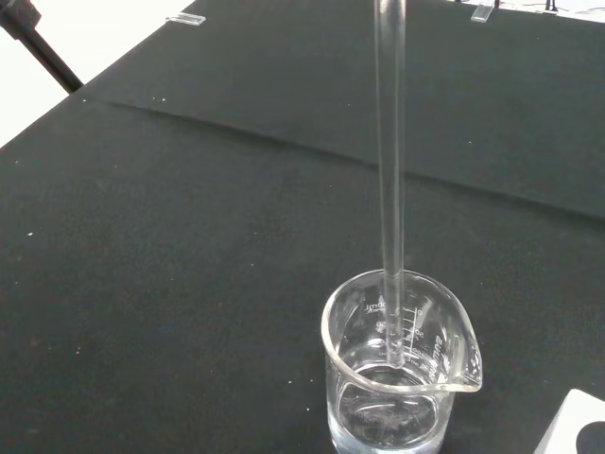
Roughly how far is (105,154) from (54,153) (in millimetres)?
48

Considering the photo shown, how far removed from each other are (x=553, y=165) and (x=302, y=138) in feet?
0.717

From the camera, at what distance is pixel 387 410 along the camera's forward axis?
28.2 cm

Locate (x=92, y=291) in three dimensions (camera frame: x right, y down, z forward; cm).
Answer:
(-15.3, 4.6, 41.7)

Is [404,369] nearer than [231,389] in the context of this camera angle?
Yes

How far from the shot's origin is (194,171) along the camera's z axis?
1.662 ft

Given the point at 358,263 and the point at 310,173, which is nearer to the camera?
the point at 358,263

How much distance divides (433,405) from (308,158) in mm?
280

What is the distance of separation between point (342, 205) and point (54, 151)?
27.3 cm

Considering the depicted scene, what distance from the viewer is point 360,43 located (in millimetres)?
650

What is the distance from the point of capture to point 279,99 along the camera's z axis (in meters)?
0.580

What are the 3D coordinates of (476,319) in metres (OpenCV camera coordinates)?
(0.115, 0.061, 0.387)

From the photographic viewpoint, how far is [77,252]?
1.460 ft

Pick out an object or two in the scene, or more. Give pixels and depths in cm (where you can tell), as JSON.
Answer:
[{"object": "rod", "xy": [389, 189], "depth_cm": 47.9}, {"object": "rack", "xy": [577, 430], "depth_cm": 23.8}, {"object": "beaker", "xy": [397, 377]}]

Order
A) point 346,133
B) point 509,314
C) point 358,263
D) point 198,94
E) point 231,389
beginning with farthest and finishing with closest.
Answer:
point 198,94
point 346,133
point 358,263
point 509,314
point 231,389

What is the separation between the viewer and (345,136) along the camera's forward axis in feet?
1.745

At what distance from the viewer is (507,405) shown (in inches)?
13.56

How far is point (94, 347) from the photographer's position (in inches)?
15.14
